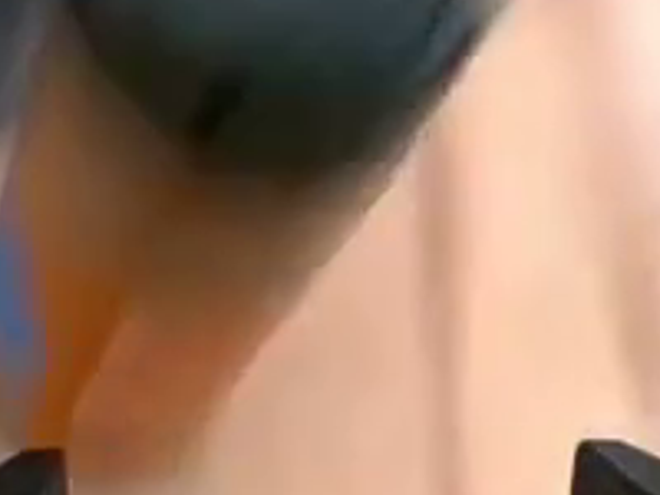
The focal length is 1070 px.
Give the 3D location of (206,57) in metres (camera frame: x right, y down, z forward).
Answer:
(-0.013, -0.020, 0.111)

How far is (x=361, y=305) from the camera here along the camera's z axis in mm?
235

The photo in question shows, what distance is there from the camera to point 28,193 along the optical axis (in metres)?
0.146

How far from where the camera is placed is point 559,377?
0.809 ft

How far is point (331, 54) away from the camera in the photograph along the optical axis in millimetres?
115

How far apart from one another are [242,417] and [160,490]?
0.024 meters

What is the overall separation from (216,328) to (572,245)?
144 millimetres

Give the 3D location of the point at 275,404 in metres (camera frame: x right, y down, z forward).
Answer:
(-0.011, 0.031, 0.213)

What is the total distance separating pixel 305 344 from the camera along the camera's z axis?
0.223 metres

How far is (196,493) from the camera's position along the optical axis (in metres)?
0.194

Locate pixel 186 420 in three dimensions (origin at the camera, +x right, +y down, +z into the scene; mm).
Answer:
(-25, 29, 179)

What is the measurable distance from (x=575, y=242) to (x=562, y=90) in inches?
2.07

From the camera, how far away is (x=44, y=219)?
0.143 meters

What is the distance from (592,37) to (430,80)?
0.215m

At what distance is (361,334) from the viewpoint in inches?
9.08

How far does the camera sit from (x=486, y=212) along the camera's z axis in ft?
0.875
